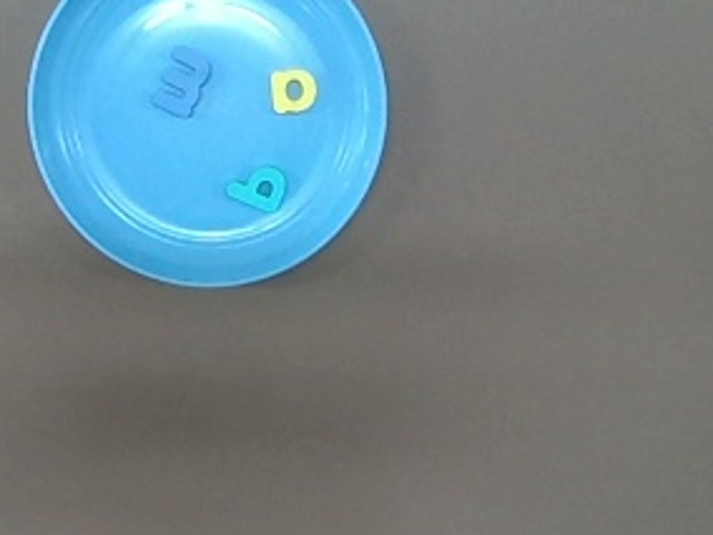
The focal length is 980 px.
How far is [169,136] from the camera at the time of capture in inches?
21.54

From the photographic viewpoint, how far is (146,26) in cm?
53.2

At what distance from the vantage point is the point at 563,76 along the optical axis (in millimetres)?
569

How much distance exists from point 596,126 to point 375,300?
0.532ft

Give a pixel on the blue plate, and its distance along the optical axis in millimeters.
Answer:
(99, 177), 544 millimeters

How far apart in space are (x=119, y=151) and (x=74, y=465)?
200 mm

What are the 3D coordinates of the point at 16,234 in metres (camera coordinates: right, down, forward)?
(-0.201, -0.019, 0.556)

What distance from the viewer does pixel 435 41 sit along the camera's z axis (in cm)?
55.7

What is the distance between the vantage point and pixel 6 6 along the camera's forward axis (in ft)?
1.727

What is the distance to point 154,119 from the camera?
1.784ft

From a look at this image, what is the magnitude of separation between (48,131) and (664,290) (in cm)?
37.3

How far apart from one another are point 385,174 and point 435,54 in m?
0.074

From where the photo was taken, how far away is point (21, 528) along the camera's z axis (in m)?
0.598

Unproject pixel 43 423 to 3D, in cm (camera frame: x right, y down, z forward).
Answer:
(-19.3, 9.6, 58.4)

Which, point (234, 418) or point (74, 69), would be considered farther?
point (234, 418)

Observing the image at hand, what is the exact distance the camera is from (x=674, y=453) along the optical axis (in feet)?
2.070

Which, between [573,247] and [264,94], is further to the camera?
[573,247]

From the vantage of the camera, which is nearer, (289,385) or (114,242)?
(114,242)
